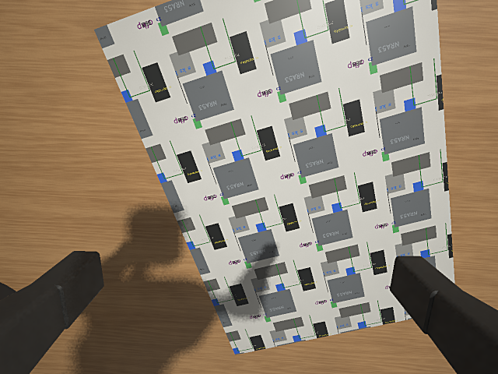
Give me the in-plane correction for aiming the gripper at the sheet of paper located at (293,153). (Unit: cm)
Answer: right 3.3cm / up 2.4cm
The surface at (299,150) closer than 26cm to the fingertips? Yes or no?
Answer: yes
The surface at (420,14) closer than 40cm to the fingertips? Yes or no?
Answer: yes
how to center the jaws on the surface at (264,11)? left or right, up or down, how much
(Unit: cm)
Answer: right 1.0cm / up 11.4cm
